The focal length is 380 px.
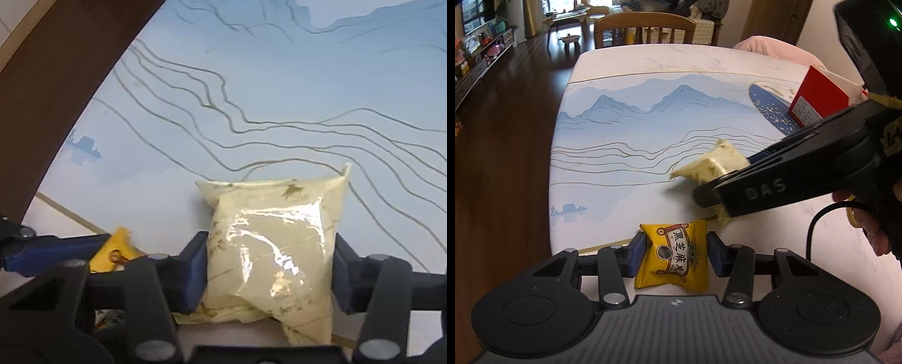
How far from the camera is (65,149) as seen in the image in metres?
0.239

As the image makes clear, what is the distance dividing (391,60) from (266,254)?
148mm

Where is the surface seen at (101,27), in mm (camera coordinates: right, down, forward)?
(-524, -627, 1444)

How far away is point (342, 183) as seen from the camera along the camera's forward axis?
137 millimetres

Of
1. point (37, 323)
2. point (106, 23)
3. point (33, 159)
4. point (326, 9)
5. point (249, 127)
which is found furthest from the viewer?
point (106, 23)

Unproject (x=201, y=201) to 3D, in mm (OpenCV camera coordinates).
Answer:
(-11, 10, 200)

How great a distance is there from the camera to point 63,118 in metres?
1.293

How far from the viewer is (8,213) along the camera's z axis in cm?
119.8

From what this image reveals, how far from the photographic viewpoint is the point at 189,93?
23.0 centimetres

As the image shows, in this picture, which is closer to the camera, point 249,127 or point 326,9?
point 249,127

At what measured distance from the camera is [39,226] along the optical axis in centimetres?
22.2

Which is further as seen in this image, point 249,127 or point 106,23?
point 106,23

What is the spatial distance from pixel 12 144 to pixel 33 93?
0.749 feet

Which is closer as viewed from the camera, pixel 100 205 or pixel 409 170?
pixel 409 170

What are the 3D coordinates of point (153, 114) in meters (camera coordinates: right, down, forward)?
(-0.044, -0.041, 0.231)

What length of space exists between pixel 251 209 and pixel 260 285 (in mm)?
28

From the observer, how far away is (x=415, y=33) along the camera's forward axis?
0.206 metres

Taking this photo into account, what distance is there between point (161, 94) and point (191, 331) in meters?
0.142

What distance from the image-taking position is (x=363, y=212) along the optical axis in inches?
6.88

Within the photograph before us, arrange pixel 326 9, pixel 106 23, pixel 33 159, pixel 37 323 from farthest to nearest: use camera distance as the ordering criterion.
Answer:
pixel 106 23 → pixel 33 159 → pixel 326 9 → pixel 37 323

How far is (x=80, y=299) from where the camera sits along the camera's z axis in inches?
3.06

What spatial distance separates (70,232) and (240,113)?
0.401 feet

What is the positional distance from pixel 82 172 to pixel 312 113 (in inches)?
5.63
